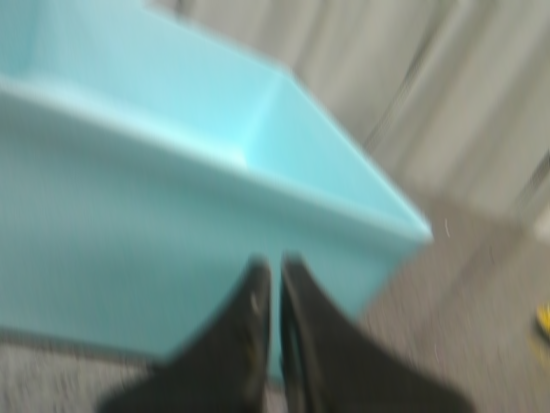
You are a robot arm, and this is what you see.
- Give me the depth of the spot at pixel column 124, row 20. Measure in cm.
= 39.3
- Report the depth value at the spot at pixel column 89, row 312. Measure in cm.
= 17.0
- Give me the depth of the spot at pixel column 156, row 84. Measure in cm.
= 42.4
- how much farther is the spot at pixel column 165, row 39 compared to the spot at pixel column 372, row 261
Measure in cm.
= 22.8
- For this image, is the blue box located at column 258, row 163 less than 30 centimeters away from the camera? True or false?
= false
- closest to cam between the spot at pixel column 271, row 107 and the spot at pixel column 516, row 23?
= spot at pixel column 271, row 107
